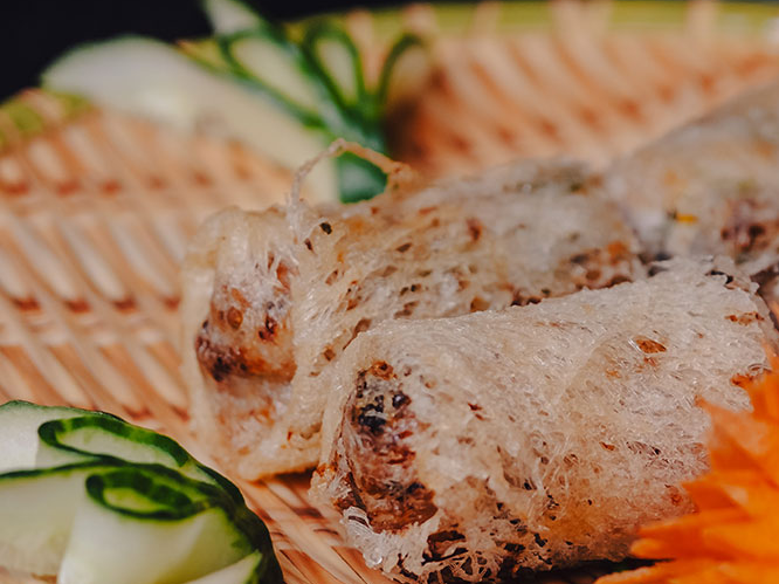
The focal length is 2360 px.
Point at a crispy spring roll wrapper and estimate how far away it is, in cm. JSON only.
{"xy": [533, 426], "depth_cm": 34.0}
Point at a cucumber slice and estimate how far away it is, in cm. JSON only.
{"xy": [195, 100], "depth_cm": 44.6}
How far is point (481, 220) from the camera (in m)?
0.376
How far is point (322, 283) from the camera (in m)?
0.364
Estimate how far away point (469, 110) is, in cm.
46.8
